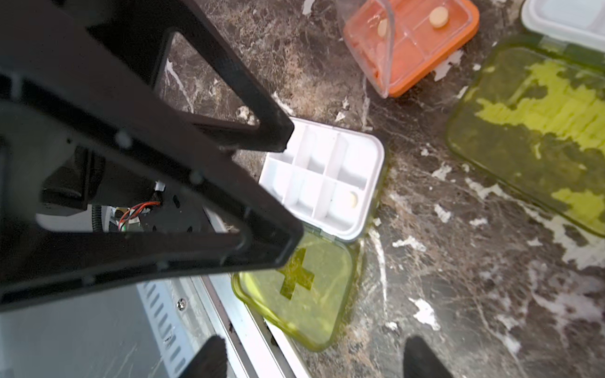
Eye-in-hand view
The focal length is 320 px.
How far back from the lens is the orange pillbox at x=410, y=26? Answer in centimetres. Number only.
20.1

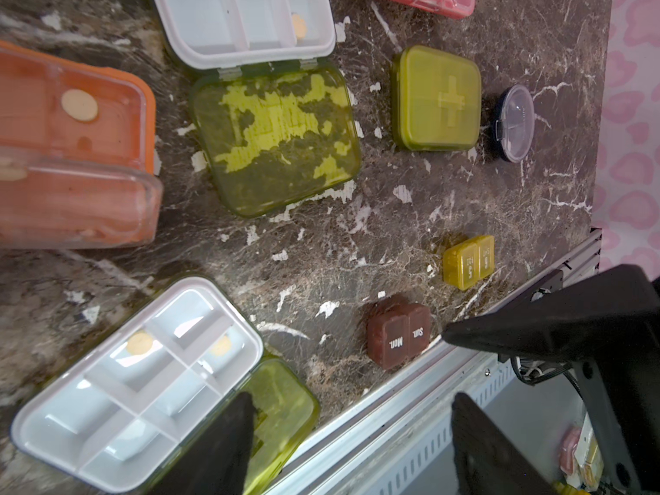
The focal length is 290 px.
How far back from the lens is the spot at x=430, y=430? Answer in centimetres. Number only.
31.8

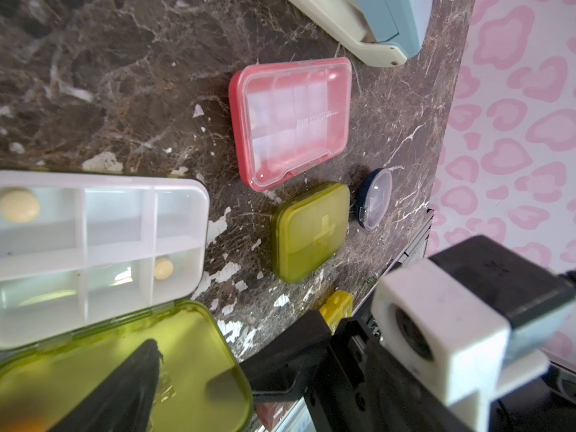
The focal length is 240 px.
How far back from the lens is the open white pillbox at x=83, y=255? Answer in centimetres. Number only.
10.1

